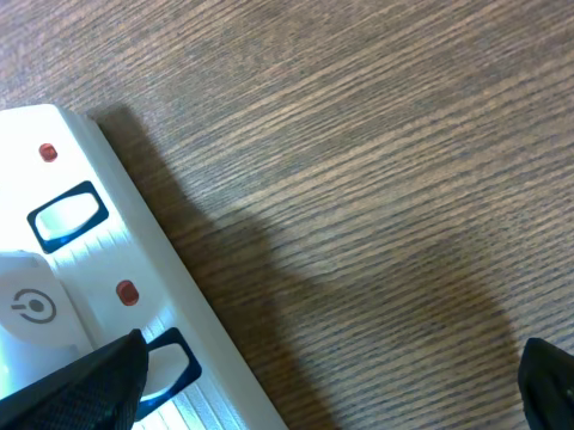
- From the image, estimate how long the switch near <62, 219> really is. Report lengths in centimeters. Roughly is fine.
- The true length of the switch near <62, 219>, not its pixel size, is 2 cm.
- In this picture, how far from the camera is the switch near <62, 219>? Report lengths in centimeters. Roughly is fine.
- Along the camera's viewing axis, the switch near <62, 219> is 11 cm out.
